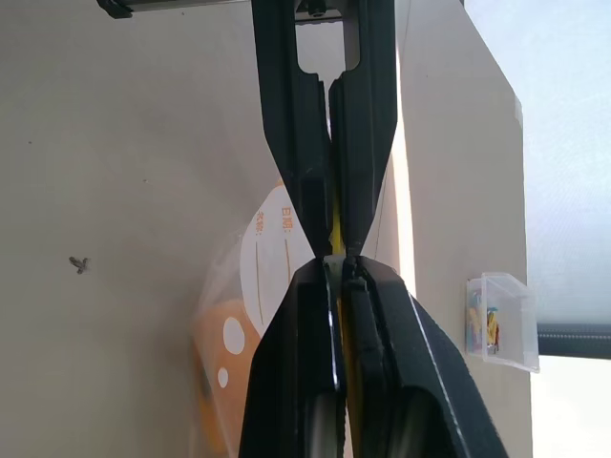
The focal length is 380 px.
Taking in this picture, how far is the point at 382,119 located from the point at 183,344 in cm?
15.7

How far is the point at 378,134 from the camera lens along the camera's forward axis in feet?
0.305

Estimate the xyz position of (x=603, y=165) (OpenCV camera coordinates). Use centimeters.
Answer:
(65.8, -13.7, 80.4)

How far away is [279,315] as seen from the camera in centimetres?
7.4

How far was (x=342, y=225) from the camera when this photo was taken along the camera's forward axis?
9.6cm

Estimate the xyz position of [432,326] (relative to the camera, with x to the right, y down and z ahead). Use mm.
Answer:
(24, 18, 68)

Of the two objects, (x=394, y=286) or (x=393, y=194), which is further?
(x=393, y=194)

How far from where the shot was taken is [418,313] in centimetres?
7.0

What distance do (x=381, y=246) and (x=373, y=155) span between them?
0.257 m

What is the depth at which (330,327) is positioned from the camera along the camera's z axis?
0.066 m

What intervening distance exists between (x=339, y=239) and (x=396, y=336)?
0.122 feet

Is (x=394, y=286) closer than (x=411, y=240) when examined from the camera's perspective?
Yes

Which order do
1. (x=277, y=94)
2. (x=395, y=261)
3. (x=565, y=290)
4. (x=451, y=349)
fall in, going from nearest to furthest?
(x=451, y=349)
(x=277, y=94)
(x=395, y=261)
(x=565, y=290)

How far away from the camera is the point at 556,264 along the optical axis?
80.3 centimetres

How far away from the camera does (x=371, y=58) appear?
0.091 metres

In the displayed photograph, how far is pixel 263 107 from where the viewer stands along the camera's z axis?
0.093m

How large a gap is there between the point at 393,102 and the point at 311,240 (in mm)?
40

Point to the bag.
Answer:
(250, 315)
